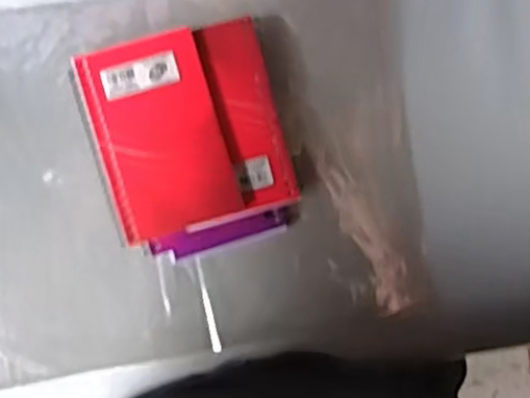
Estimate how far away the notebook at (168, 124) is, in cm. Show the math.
Endpoints: (129, 42), (186, 229)
True size ≈ 13.1 cm
Apparent size = sqrt((186 - 129)^2 + (229 - 42)^2) = 195 px
Focal length ≈ 730 px
Distance from the camera = focal length * true size / apparent size = 730 * 13.1 / 195 = 49.0 cm
